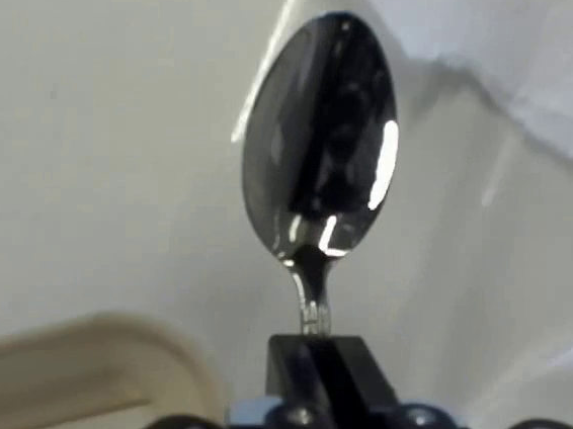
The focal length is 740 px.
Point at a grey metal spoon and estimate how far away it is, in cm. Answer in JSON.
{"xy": [319, 138], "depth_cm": 16.0}
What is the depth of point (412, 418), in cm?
12.7
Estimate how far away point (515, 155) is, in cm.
24.8
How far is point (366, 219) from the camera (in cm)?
16.8
